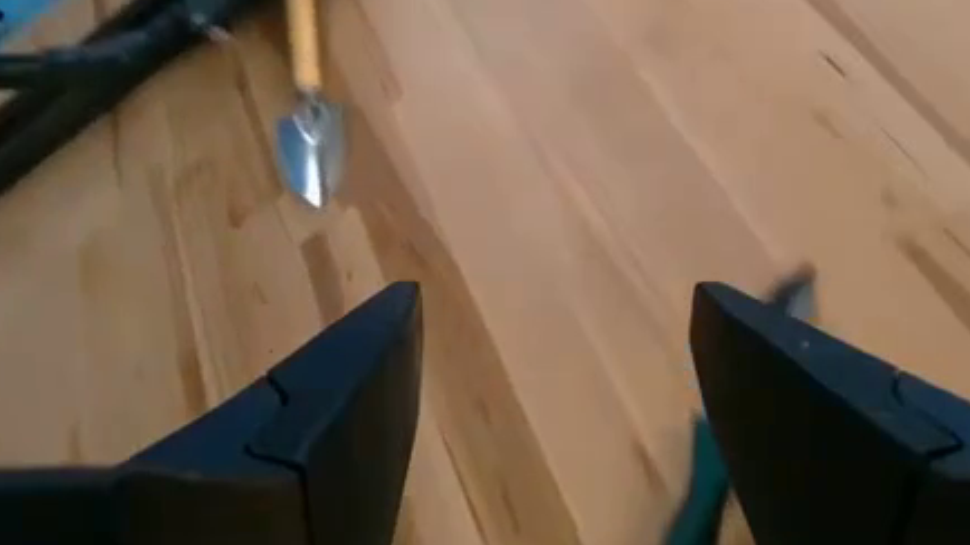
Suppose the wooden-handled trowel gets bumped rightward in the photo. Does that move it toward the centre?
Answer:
Yes
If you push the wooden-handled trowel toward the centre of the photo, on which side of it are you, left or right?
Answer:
Left
